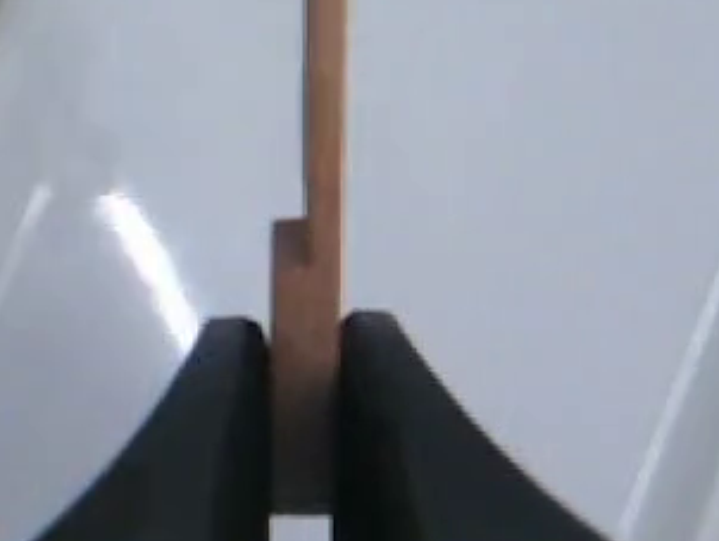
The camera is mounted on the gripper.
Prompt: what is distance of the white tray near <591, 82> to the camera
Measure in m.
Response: Roughly 0.253 m from the viewpoint.

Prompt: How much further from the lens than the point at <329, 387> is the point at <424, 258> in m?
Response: About 0.133 m.

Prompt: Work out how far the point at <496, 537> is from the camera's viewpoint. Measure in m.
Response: Close to 0.078 m.

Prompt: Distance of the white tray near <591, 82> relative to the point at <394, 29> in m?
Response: Somewhere around 0.050 m.

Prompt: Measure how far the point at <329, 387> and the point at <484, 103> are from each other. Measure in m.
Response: Around 0.142 m, point to point.

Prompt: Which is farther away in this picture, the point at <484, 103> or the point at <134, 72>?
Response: The point at <484, 103> is further.

